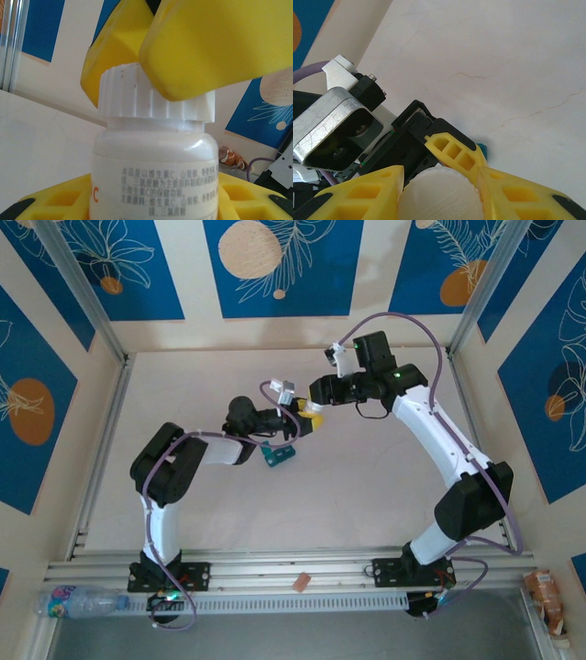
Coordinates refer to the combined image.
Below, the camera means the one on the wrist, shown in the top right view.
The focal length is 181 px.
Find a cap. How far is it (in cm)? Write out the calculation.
Position in the image: (442, 197)
Opposite edges: (403, 193), (478, 193)
Size in the image = 478 - 403 = 75 px
Real size: about 3.3 cm
Distance = focal length * real size / size in the image = 181 * 3.3 / 75 = 8.0 cm
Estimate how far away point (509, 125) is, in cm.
33.0
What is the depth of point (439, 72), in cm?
44.5
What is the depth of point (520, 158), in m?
0.306
